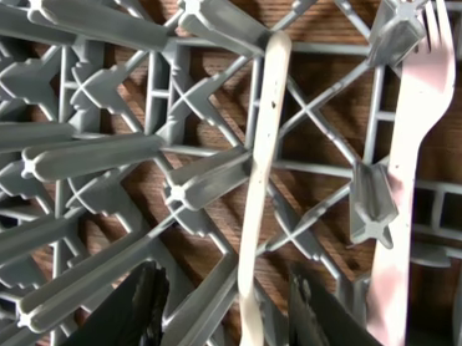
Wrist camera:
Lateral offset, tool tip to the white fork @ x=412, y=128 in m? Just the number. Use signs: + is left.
-0.068

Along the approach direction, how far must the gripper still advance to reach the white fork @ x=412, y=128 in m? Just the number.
0.061

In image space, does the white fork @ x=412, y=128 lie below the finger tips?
no

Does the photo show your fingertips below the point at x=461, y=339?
no

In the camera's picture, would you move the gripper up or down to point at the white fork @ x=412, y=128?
up

